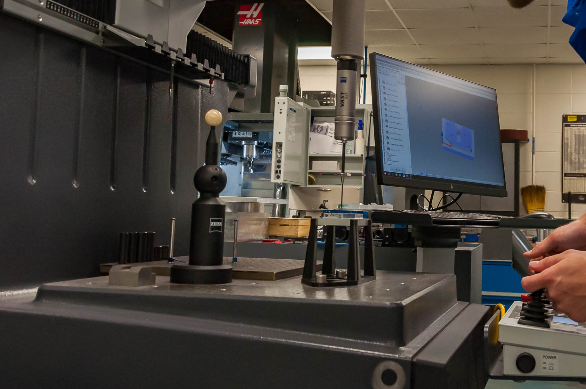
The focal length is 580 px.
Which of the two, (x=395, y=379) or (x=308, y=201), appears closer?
(x=395, y=379)

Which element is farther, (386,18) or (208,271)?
(386,18)

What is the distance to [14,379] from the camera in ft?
1.95

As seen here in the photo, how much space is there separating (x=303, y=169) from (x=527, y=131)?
13.1 ft

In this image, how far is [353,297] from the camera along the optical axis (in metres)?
0.58

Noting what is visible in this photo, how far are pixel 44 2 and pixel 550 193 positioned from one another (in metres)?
6.99

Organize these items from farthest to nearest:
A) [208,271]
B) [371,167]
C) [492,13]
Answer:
[492,13] > [371,167] > [208,271]

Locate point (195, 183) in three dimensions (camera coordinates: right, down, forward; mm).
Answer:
(-118, -14, 716)

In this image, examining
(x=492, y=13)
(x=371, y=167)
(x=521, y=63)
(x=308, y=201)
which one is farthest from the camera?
(x=521, y=63)

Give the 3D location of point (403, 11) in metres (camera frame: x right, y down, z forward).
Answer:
(1.05, -1.74, 5.42)

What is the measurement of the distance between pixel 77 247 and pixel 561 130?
279 inches

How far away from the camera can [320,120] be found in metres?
4.44

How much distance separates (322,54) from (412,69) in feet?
18.7

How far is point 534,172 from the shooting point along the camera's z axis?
6903mm

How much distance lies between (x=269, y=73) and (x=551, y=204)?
154 inches

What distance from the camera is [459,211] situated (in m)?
1.99

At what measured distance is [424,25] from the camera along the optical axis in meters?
5.82

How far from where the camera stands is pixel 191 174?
1.05m

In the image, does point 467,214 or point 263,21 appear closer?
point 467,214

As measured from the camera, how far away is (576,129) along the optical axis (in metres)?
6.76

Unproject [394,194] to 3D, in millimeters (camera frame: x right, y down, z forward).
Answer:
(640, -1, 3667)

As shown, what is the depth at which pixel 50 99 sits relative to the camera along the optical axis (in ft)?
2.42

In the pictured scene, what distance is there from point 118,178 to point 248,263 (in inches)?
8.8
